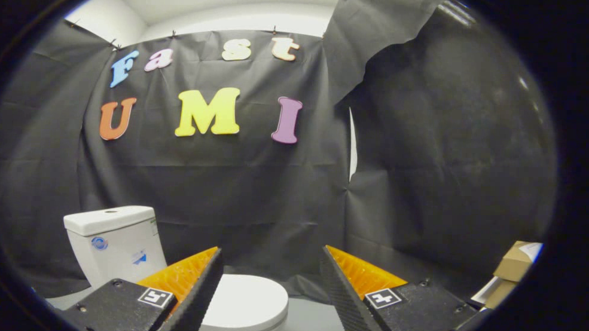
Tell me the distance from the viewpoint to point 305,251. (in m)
The camera is separated from point 305,251 by 1.079 meters.
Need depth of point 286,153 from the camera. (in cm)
Measured from the camera, point 286,153 is 111.6 centimeters away.
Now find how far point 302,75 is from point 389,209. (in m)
The actual distance between point 389,209 and point 302,75 is close to 1.027 meters.
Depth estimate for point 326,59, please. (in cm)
Point 326,59 lies at roughly 112.1 centimeters from the camera.
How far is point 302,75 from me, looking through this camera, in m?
The estimated depth of point 302,75 from the camera is 1.131 meters.
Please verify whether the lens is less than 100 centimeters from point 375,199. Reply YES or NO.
YES
